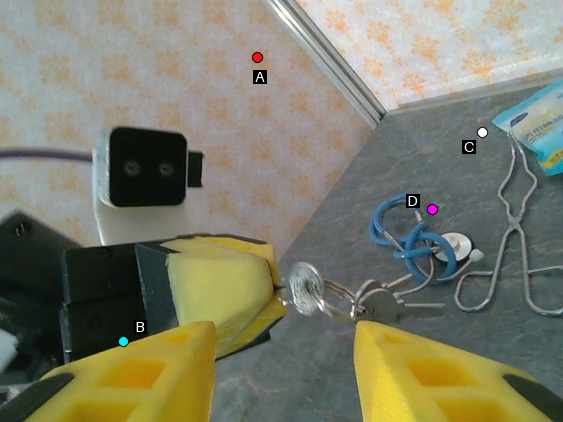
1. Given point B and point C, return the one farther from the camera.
point C
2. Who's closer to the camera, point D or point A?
point D
